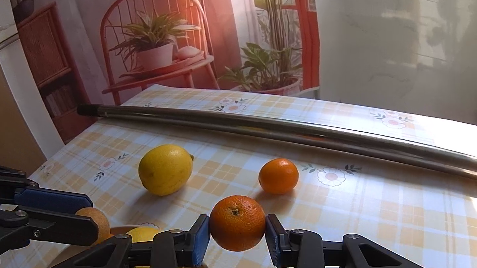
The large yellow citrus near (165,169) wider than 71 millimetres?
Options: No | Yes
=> No
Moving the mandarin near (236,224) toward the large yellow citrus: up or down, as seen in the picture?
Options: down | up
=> up
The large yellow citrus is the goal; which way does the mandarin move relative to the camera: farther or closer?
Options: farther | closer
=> farther
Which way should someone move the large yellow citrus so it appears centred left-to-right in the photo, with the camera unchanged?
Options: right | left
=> right
